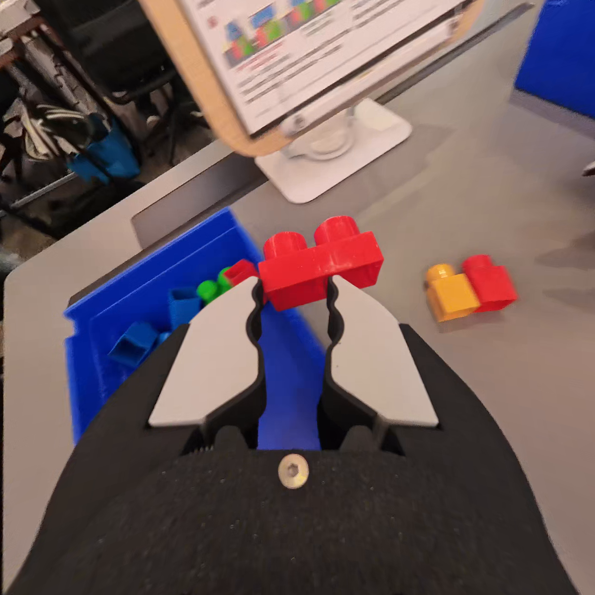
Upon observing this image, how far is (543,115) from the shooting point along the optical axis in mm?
350

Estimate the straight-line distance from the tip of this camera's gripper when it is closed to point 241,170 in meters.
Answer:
0.390

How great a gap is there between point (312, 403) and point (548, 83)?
0.531 meters

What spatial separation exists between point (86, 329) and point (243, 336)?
0.944 ft

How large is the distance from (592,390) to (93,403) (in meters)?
0.460

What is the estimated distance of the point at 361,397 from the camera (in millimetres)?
67

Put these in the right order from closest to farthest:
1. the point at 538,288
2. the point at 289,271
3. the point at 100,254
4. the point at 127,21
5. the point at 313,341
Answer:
the point at 289,271, the point at 313,341, the point at 538,288, the point at 100,254, the point at 127,21

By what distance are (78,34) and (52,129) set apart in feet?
1.769

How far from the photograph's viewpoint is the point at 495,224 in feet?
1.000

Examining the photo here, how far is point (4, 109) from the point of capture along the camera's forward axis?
1.558 meters

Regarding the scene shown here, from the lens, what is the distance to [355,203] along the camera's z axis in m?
0.365

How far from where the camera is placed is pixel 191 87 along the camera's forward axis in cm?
23.1

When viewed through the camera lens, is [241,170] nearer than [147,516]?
No

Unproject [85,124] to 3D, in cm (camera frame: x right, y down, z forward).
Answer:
(-125.4, -102.0, 147.3)

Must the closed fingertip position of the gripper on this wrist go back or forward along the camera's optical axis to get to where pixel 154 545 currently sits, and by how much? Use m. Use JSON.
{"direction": "back", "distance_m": 0.103}

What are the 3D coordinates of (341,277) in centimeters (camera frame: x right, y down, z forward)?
(2.1, -1.0, 12.3)

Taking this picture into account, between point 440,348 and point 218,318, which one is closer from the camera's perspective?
point 218,318

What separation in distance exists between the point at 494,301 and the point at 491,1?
24.99 inches

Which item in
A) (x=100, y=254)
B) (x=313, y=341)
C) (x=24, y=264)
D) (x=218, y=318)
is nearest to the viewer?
(x=218, y=318)

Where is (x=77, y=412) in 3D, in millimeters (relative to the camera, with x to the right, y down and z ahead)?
(-194, 102, 220)

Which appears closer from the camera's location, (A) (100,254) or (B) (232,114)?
(B) (232,114)

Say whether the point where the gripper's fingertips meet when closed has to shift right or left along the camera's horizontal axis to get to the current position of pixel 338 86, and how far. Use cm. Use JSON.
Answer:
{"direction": "right", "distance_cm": 4.4}

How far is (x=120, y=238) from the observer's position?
0.452 m

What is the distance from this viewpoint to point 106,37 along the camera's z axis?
1140 millimetres

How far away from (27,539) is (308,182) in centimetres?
57.4

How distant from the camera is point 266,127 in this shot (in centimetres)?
26.1

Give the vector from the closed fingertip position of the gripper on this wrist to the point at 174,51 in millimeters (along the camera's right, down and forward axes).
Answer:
(-106, -204, 74)
